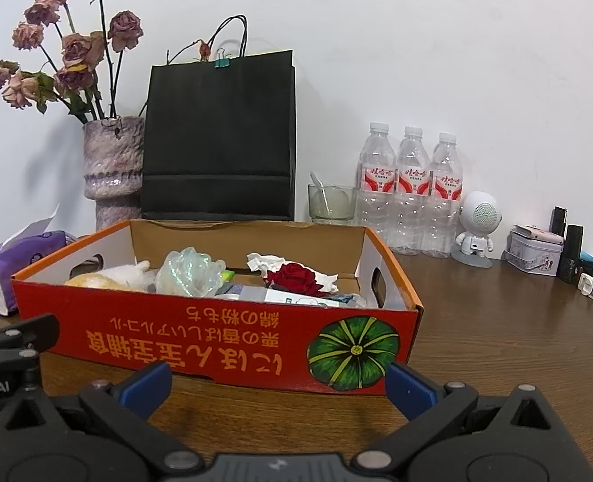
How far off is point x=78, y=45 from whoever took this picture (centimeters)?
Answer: Approximately 36.5 centimeters
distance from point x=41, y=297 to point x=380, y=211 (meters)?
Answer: Approximately 0.511 meters
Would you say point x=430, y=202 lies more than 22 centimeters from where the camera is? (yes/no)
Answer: Yes
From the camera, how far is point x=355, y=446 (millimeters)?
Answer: Approximately 166 millimeters
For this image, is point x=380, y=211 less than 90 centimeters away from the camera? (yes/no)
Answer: Yes
